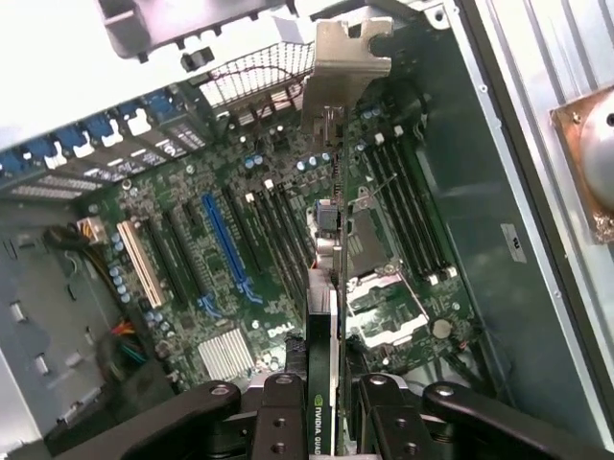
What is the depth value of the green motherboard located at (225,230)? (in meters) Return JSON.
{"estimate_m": 0.367}
